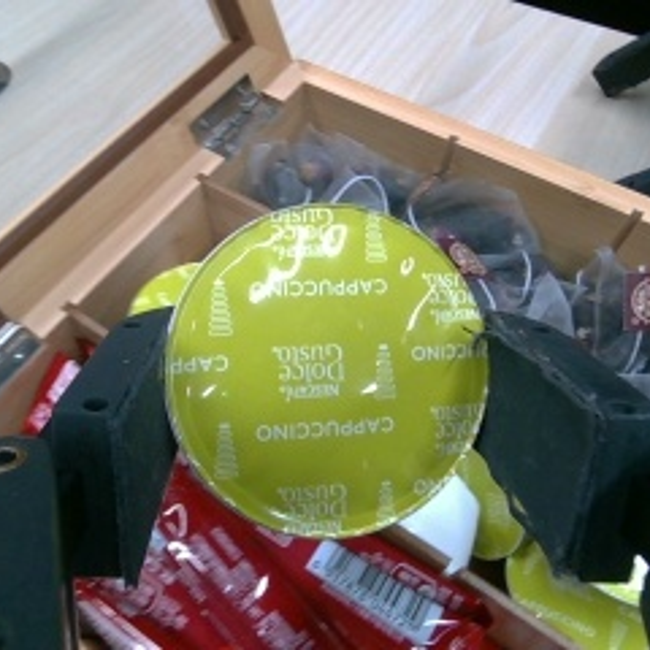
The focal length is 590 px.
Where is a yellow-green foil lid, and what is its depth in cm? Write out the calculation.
Position in the image: (329, 350)
Endpoints: (326, 207), (326, 534)
Size in pixels = 534 - 207 = 327 px
Physical size ≈ 4.6 cm
Distance from the camera = focal length · physical size / size in pixels = 590 · 4.6 / 327 = 8.3 cm
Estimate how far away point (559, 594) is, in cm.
17.1
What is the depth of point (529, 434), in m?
0.081
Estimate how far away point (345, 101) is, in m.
0.244
